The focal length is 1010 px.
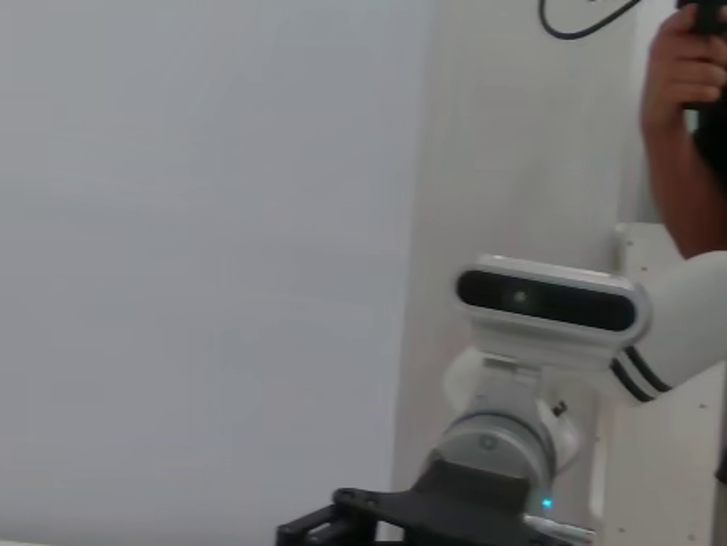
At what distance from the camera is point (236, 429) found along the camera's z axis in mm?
868

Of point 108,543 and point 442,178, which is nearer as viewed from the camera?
point 108,543

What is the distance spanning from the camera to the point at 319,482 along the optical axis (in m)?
0.863

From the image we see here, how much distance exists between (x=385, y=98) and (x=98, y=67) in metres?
0.246

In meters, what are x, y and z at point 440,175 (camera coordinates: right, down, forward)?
(0.112, -0.142, 1.475)

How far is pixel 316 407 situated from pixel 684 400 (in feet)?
2.890

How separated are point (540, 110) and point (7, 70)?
2.846ft

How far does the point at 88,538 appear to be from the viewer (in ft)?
2.853

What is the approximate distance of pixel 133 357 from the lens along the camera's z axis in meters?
0.873

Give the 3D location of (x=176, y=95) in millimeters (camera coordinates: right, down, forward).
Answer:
(-159, -151, 868)

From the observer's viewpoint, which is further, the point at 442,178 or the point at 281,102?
the point at 442,178

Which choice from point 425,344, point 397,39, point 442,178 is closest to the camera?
point 397,39

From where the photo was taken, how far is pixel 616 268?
154.9 cm

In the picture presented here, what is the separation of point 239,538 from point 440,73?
0.834 metres

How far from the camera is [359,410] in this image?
2.830 feet

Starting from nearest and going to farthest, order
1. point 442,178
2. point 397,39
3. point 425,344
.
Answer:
point 397,39 < point 425,344 < point 442,178

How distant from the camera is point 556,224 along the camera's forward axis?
5.015 feet

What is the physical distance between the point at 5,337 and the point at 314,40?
36.9 cm

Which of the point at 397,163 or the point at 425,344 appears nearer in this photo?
the point at 397,163

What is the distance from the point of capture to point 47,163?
34.44 inches

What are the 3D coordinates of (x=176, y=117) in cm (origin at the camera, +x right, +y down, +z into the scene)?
(-15.9, -13.3, 86.8)

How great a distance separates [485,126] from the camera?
1.501m

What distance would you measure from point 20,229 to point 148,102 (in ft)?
0.513
